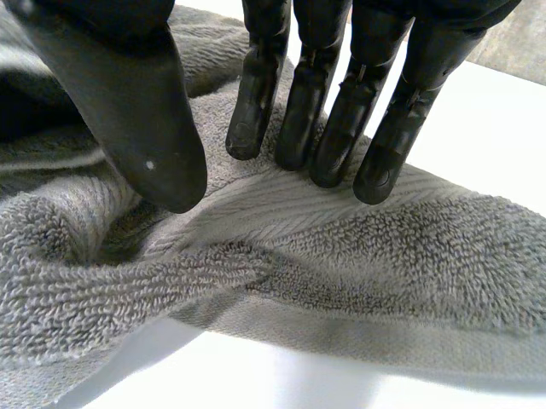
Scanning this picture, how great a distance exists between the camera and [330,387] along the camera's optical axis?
0.811 feet

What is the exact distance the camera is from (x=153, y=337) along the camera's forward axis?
258 mm

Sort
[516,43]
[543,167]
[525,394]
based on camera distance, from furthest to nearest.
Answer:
[516,43], [543,167], [525,394]

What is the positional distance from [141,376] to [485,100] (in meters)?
0.565

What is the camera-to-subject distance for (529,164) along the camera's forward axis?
1.345 feet

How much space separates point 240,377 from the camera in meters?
0.249

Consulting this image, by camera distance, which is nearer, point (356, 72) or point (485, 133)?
point (356, 72)

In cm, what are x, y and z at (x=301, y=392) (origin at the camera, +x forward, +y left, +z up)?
(24.4, -2.3, -14.0)

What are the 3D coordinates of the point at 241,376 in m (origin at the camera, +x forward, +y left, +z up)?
(0.249, 0.021, -0.130)

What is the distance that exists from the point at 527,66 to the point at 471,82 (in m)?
0.118

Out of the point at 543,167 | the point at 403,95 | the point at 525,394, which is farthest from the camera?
the point at 543,167

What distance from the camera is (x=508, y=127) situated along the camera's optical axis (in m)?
0.457

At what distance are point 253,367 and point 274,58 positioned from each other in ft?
0.716

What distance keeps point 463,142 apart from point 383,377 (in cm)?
32.1

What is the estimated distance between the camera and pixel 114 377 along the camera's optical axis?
0.241 metres

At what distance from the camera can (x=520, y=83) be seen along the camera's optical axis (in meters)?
0.546

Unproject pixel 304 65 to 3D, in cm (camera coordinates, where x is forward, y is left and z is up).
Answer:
(13.6, -1.4, 5.5)

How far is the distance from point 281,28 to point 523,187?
38.6cm

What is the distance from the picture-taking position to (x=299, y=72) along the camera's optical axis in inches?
5.39

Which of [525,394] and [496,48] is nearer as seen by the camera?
[525,394]

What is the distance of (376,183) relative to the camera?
129 millimetres

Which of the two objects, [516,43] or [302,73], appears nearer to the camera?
[302,73]

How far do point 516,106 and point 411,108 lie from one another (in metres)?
0.506
